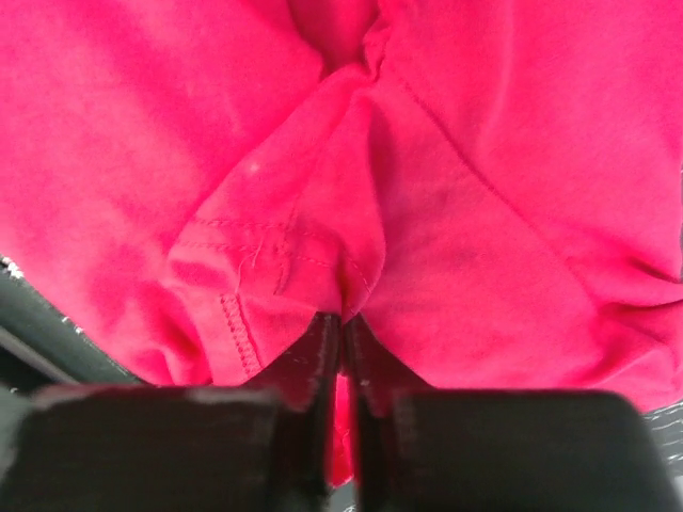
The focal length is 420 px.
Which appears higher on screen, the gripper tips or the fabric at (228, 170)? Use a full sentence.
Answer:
In the image, the fabric at (228, 170) appears higher than the gripper tips.
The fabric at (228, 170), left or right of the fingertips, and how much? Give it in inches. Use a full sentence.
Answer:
The side-to-side move that centers the gripper on the fabric at (228, 170) is 1.2 in left.
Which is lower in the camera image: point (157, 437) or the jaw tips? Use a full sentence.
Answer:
Point (157, 437) is lower in the camera image.
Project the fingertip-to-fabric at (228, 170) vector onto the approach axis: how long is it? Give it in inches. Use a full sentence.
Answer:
The remaining forward travel before the fingers are even with the fabric at (228, 170) is 0.6 in.
